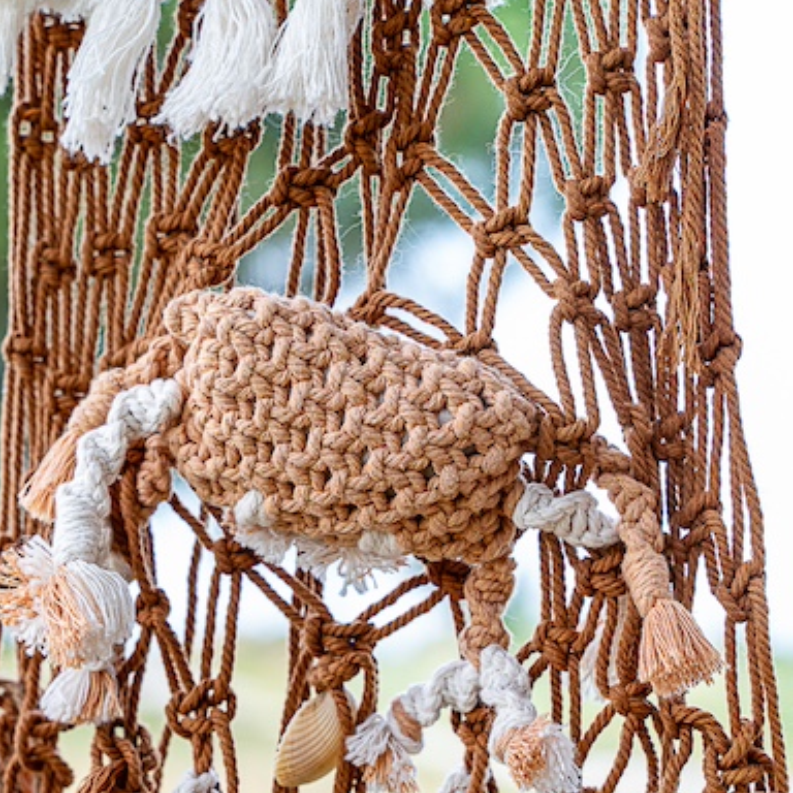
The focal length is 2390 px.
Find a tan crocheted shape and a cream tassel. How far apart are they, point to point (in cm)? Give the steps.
Tan crocheted shape: at (341, 430), depth ≈ 61.9 cm
Cream tassel: at (81, 566), depth ≈ 62.5 cm
Difference across the image ≈ 7.7 cm
Depth difference = 62.5 - 61.9 = 0.6 cm
Total distance = √(difference across the image² + depth difference²) = √(7.7² + 0.6²) = 7.7 cm
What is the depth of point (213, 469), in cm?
63.6
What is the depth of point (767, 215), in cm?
85.0
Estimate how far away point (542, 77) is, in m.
0.633
